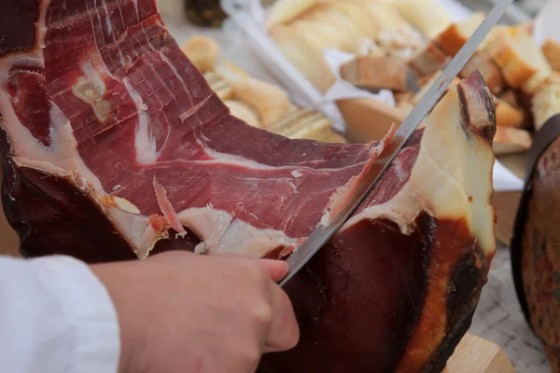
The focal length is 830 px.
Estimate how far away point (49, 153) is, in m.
0.57
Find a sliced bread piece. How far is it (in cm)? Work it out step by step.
Pixel: (376, 73)
Endpoints: (341, 69), (405, 75)
Apparent size = sqrt((405 - 341)^2 + (75 - 69)^2) = 64 px
True size ≈ 7.0 cm
Depth = focal length * true size / apparent size = 830 * 7.0 / 64 = 90.8 cm
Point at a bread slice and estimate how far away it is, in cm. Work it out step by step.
Pixel: (518, 59)
Endpoints: (494, 35), (540, 78)
Apparent size = sqrt((540 - 494)^2 + (78 - 35)^2) = 63 px
True size ≈ 7.0 cm
Depth = focal length * true size / apparent size = 830 * 7.0 / 63 = 92.2 cm
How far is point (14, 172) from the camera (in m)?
0.58
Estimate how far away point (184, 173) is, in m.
0.57
